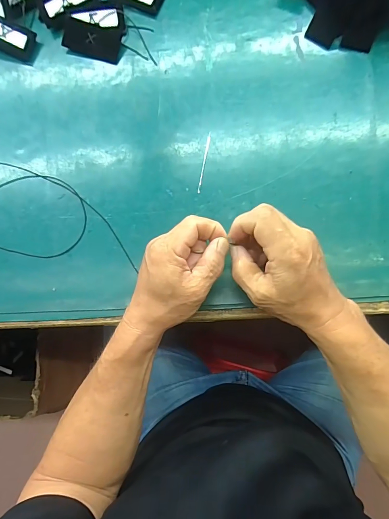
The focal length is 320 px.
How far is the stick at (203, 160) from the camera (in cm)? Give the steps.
Edges: (210, 133), (197, 193)
Physical size ≈ 7.2 cm
Apparent size = √((210 − 197)² + (193 − 133)²) = 61 px
Distance = focal length × physical size ÷ apparent size = 320 × 7.2 ÷ 61 = 37.8 cm
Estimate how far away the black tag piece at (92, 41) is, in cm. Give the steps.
Edges: (62, 34), (123, 48)
Physical size ≈ 7.7 cm
Apparent size = √((123 − 62)² + (48 − 34)²) = 63 px
Distance = focal length × physical size ÷ apparent size = 320 × 7.7 ÷ 63 = 39.1 cm
